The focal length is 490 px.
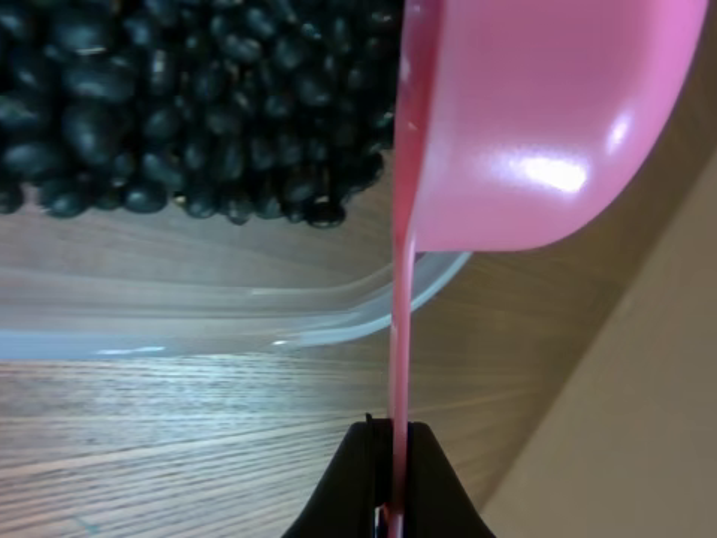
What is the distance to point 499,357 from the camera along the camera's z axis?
35.3cm

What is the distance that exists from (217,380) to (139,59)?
0.134 metres

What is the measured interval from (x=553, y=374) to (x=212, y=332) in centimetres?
36.2

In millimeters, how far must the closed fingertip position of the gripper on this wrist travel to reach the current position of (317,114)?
81

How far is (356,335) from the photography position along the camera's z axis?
23.9 cm

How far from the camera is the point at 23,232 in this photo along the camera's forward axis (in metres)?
0.133

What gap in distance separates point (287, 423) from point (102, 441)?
0.085 m

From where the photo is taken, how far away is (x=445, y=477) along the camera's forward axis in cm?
6.8

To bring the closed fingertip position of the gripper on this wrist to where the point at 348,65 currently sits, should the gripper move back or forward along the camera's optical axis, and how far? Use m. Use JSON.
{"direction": "forward", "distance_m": 0.024}

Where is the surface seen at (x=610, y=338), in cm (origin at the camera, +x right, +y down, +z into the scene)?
(25.3, 7.0, 46.9)

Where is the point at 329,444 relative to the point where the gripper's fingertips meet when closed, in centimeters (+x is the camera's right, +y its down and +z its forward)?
(-2.2, 6.4, 17.9)

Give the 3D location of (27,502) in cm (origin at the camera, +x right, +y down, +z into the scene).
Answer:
(-11.5, 8.2, 17.6)

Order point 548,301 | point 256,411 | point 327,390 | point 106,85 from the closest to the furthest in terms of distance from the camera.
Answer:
point 106,85 < point 256,411 < point 327,390 < point 548,301

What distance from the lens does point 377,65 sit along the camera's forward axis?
11.9 centimetres

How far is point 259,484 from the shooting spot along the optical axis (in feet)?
0.830

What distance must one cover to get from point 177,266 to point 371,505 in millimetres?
120

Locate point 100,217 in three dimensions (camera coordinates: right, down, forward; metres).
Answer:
(-0.073, -0.015, 0.142)

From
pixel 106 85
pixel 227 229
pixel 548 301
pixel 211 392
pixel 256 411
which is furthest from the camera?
pixel 548 301

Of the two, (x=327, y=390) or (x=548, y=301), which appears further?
(x=548, y=301)

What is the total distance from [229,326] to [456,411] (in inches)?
8.69

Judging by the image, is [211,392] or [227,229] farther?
[211,392]

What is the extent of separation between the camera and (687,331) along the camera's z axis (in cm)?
42.7

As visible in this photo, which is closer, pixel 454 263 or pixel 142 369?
pixel 142 369

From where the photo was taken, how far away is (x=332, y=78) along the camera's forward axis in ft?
0.391

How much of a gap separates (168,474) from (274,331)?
0.077m

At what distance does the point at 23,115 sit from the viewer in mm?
85

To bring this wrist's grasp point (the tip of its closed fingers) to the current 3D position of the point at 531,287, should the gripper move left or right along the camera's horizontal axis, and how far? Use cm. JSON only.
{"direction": "right", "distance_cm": 11.3}
